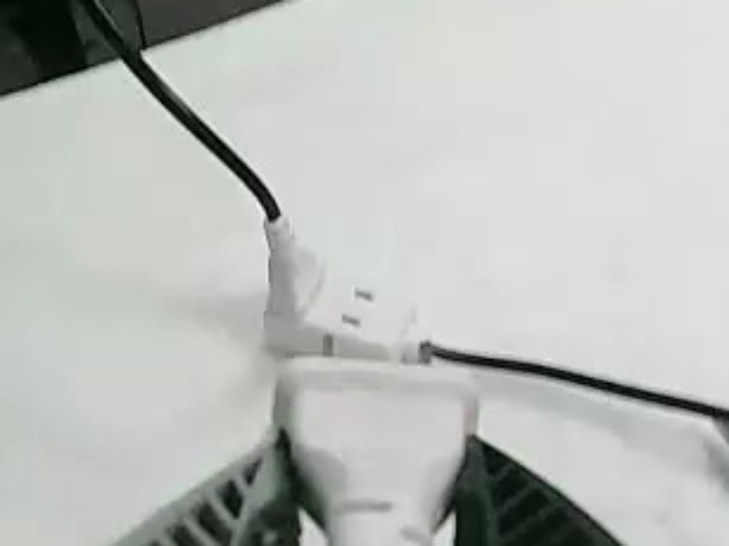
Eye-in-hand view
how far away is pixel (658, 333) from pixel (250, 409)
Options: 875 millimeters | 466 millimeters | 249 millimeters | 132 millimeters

132 millimeters

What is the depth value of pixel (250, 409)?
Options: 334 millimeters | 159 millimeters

334 millimeters

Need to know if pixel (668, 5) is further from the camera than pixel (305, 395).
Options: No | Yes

Yes

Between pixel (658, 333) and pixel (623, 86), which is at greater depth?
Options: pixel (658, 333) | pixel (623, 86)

pixel (623, 86)

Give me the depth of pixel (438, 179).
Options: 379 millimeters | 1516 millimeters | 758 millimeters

379 millimeters

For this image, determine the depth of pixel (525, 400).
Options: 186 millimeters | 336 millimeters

336 millimeters

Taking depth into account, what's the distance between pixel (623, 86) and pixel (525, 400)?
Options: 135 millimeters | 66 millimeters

135 millimeters

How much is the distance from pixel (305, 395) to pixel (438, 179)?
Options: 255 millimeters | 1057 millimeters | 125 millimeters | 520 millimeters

255 millimeters

